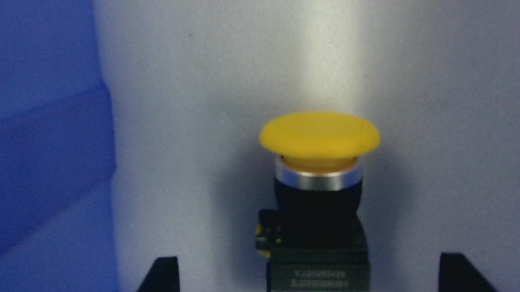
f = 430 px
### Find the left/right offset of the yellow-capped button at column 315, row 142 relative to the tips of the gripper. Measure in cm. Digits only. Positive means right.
0.1

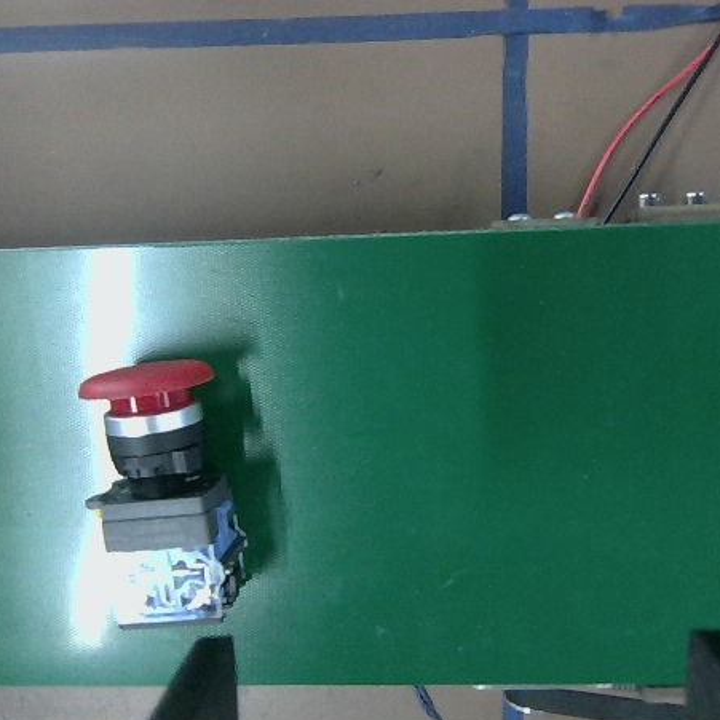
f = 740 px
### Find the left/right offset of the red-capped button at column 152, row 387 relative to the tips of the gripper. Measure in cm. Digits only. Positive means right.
-8.8

